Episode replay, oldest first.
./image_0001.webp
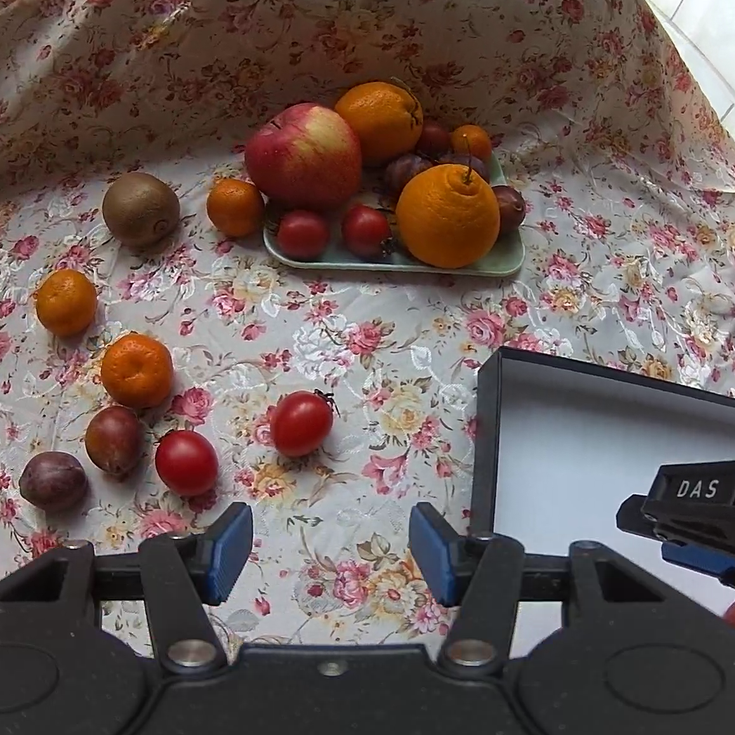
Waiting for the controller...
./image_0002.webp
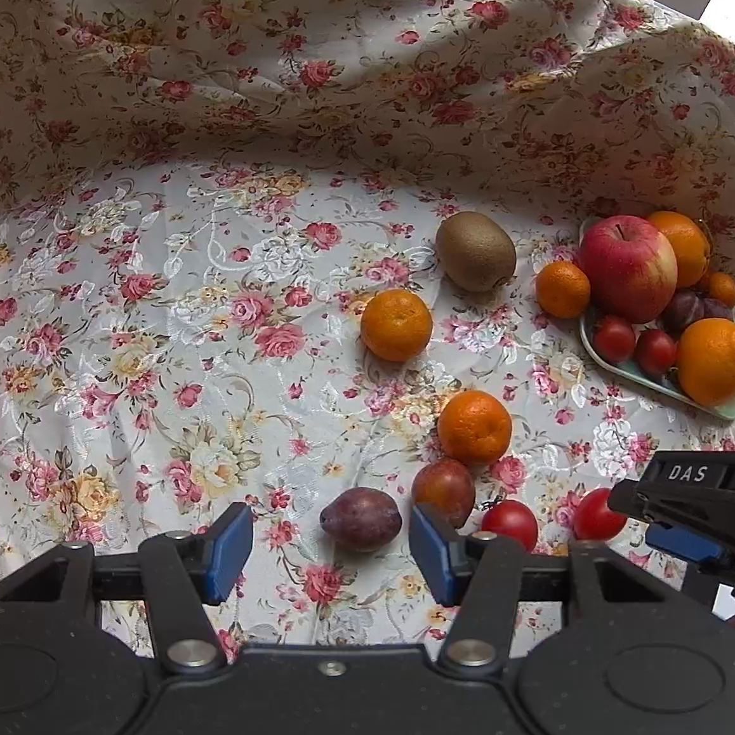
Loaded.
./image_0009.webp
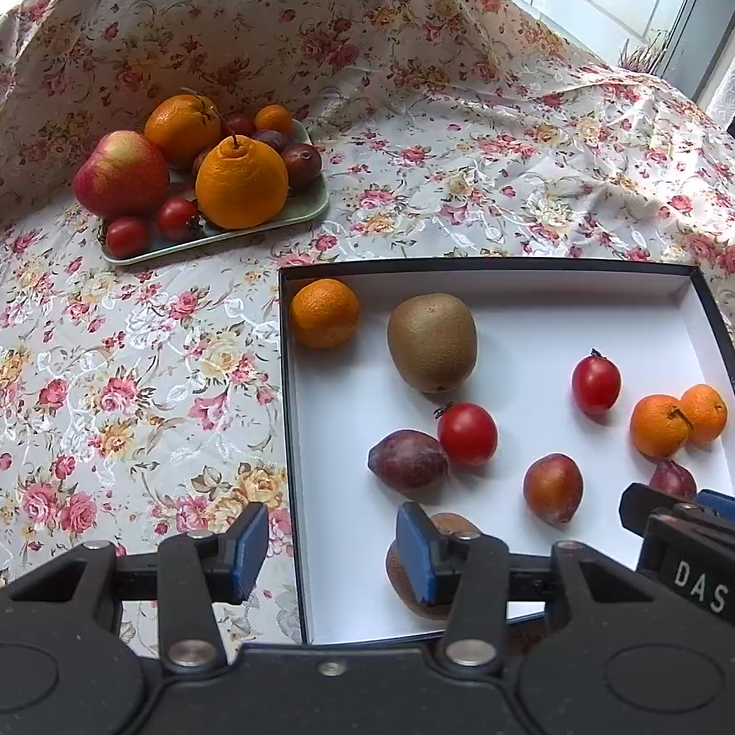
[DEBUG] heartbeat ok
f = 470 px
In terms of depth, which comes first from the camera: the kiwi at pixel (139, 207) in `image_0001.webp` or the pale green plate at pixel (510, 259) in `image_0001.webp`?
the kiwi
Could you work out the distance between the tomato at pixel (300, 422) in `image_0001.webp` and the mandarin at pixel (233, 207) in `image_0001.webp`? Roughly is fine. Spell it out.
one hundred fifty-two millimetres
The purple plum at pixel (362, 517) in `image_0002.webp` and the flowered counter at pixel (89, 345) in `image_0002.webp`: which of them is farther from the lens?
the flowered counter
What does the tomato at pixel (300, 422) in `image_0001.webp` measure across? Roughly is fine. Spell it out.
thirty-four millimetres
